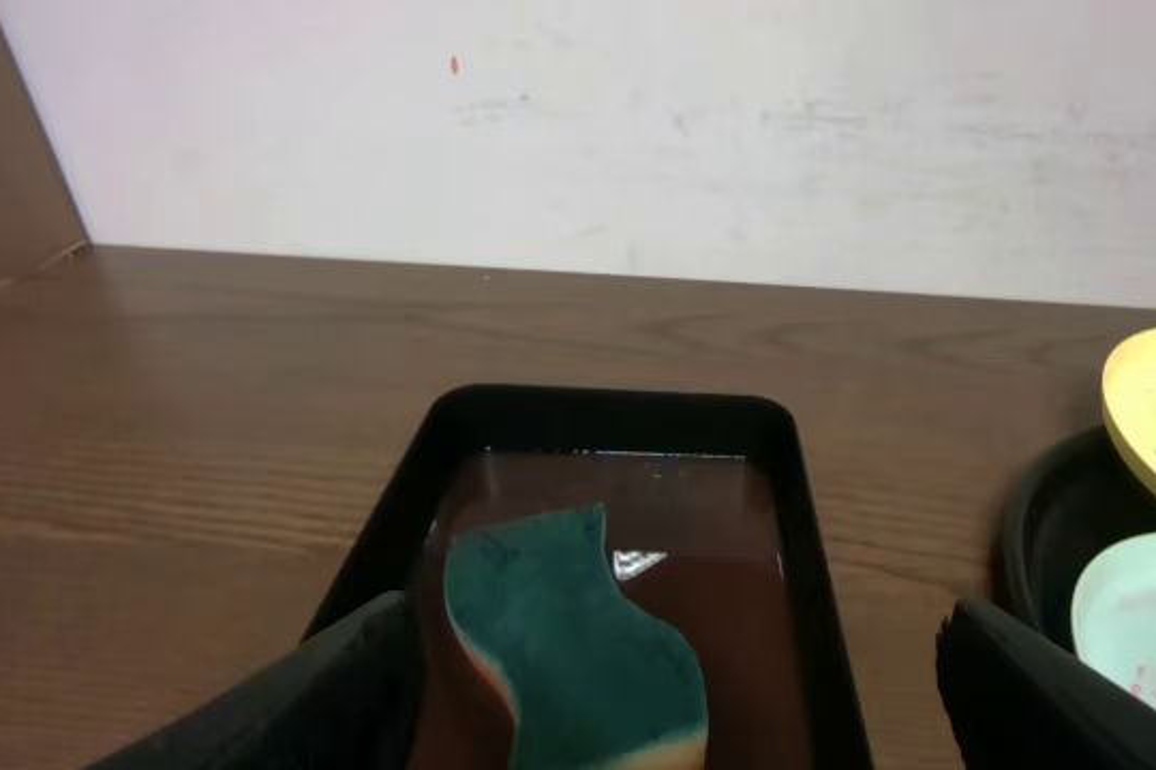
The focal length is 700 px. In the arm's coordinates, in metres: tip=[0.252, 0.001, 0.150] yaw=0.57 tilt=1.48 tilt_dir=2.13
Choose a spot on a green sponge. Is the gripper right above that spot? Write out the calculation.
Green sponge: at (589, 670)
Where the gripper would land: below the picture
Gap right in the picture ≈ -0.024 m
Gap up in the picture ≈ 0.090 m
Picture right, in the arm's axes = (cos(yaw), sin(yaw)) = (cos(0.57), sin(0.57)) = (0.842, 0.540)
Picture up, in the arm's axes = (-sin(yaw), cos(yaw)) = (-0.540, 0.842)
Move = gap right * picture right + gap up * picture up = -0.024 * (0.842, 0.540) + 0.090 * (-0.540, 0.842) = (-0.069, 0.063) m
Target = tip + move = (0.252, 0.001) + (-0.069, 0.063) = (0.183, 0.064) m
Distance to move = sqrt((-0.069)^2 + 0.063^2) = 0.093 m
Lined up (within 0.02 m)? 0.093 >= 0.02, so no
